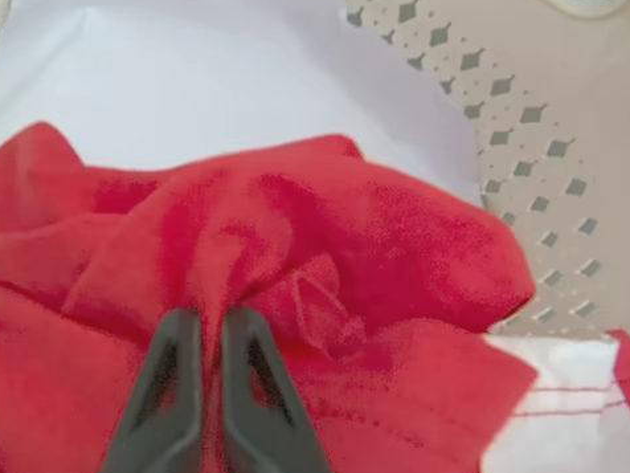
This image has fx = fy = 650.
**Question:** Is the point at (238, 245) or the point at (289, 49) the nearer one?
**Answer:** The point at (238, 245)

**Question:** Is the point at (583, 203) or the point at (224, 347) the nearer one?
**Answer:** The point at (224, 347)

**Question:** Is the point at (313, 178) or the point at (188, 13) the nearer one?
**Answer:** The point at (313, 178)

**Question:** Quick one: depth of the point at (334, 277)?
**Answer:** 11.8 cm

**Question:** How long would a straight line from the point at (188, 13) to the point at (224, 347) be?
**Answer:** 16.1 cm

